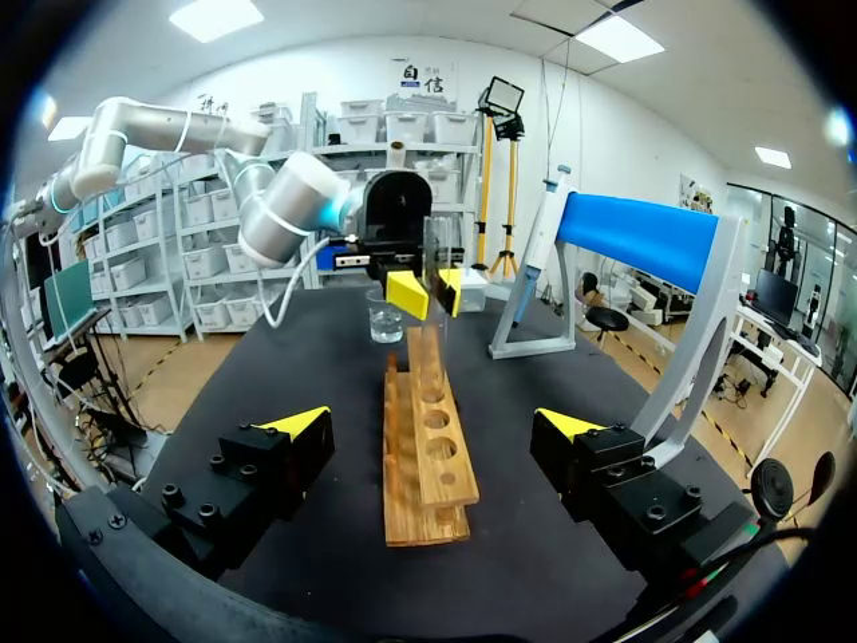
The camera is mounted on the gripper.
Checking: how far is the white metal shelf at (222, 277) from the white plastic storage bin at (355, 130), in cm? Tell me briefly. That's roughly 147.1 cm.
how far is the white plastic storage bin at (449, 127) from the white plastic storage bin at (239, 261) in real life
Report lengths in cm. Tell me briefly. The distance is about 178.4 cm.
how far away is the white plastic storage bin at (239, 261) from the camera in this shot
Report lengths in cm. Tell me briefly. Maybe 173.1 cm.
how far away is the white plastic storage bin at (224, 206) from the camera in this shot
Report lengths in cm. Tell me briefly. Roughly 153.2 cm from the viewpoint.
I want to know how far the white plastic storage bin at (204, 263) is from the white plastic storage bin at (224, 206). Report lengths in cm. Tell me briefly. approx 47.4 cm
